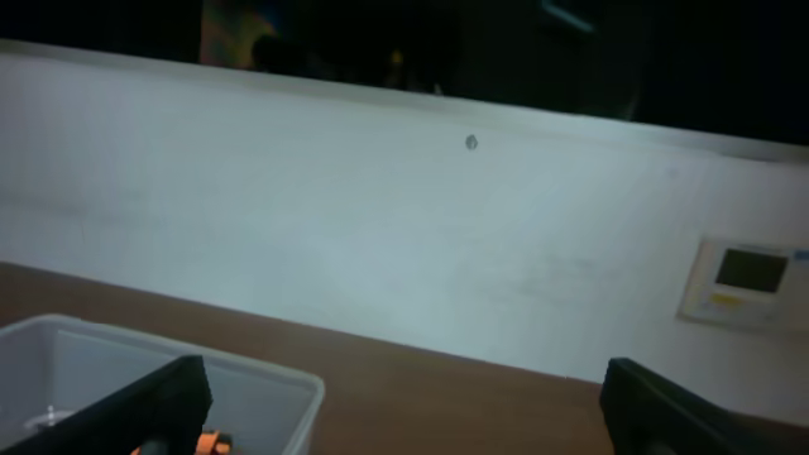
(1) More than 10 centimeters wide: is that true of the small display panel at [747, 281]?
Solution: no
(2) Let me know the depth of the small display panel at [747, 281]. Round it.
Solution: about 58 centimeters
